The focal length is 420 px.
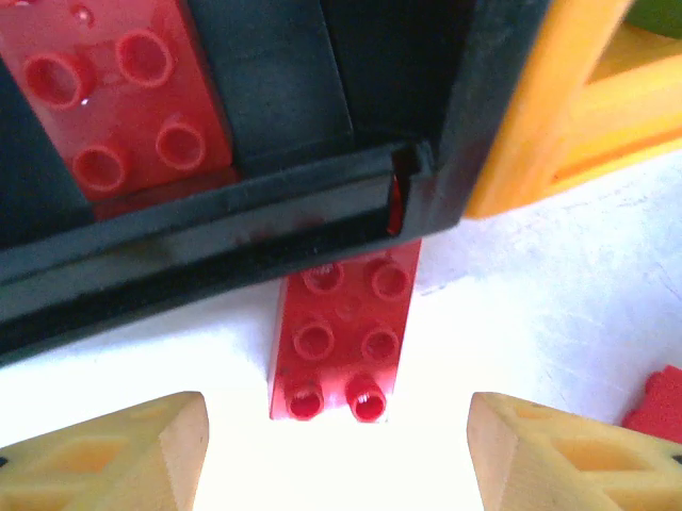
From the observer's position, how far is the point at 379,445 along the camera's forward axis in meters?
0.133

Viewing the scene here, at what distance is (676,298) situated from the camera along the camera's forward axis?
0.143 metres

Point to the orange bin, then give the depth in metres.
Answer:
(533, 118), 0.062 metres

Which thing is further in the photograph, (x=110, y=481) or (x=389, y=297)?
(x=389, y=297)

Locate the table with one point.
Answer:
(533,309)

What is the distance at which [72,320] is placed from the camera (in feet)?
0.229

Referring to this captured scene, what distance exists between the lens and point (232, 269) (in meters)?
0.073

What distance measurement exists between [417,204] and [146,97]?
57 mm

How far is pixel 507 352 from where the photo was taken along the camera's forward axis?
135mm

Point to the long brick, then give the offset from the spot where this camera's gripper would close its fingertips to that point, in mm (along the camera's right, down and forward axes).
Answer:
(343, 339), offset (1, -14, 13)

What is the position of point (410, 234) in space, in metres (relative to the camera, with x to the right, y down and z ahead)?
(0.014, -0.004, 0.079)

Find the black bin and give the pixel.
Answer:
[265, 229]

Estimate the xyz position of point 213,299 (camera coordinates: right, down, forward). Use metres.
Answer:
(-0.033, 0.012, 0.115)

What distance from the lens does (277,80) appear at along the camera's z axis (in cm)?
10.2

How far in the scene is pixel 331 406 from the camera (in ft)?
0.358

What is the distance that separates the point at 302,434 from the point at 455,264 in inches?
2.75

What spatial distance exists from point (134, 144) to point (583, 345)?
5.75 inches

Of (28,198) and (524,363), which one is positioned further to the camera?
(524,363)

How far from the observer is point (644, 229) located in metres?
0.135

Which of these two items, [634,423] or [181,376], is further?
[634,423]
